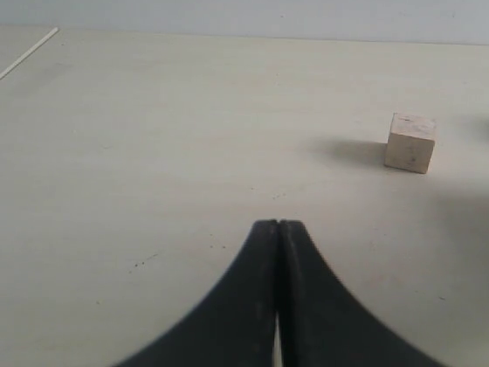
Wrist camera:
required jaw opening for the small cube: 1.6 inches.
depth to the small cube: 15.5 inches.
